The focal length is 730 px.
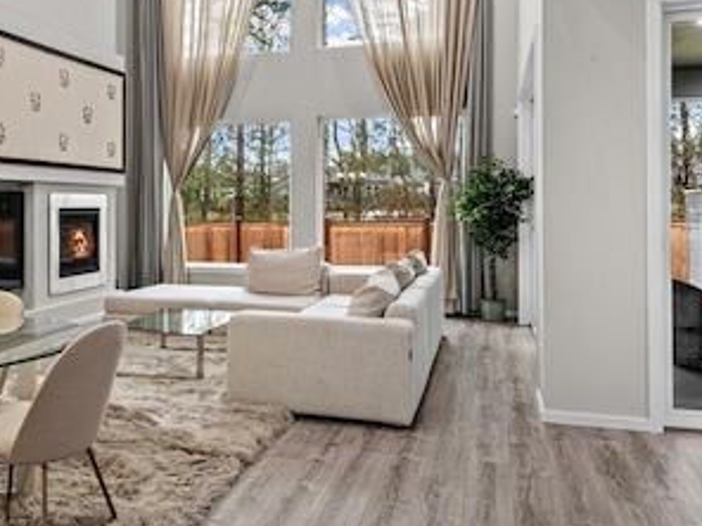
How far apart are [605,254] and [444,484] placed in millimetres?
1518

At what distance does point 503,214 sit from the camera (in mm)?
6627

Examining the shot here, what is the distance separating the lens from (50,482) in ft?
9.41

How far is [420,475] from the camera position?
3271 millimetres

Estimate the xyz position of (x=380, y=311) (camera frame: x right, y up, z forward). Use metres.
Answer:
(0.14, -0.24, 4.06)

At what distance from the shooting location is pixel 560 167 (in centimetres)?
396

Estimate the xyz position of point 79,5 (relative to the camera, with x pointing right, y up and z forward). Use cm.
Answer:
(-239, 226, 600)

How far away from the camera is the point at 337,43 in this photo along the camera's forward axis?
295 inches

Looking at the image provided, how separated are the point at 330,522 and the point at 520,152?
4701mm

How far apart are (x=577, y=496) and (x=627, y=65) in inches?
82.3

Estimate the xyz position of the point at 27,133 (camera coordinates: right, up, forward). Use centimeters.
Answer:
(-249, 99, 531)

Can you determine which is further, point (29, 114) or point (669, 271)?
point (29, 114)

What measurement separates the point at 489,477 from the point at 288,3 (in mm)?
5697

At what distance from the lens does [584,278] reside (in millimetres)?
3987

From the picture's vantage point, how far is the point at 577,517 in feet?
9.63

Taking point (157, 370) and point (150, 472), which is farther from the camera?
point (157, 370)

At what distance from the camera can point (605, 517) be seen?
2953 millimetres

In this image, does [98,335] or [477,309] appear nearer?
[98,335]

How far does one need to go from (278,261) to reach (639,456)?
355cm

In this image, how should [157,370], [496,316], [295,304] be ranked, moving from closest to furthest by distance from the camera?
[157,370] → [295,304] → [496,316]

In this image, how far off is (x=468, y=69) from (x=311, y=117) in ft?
5.35

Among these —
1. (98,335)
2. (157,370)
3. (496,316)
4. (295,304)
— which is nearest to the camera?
(98,335)

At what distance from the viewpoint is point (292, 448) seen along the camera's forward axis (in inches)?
139
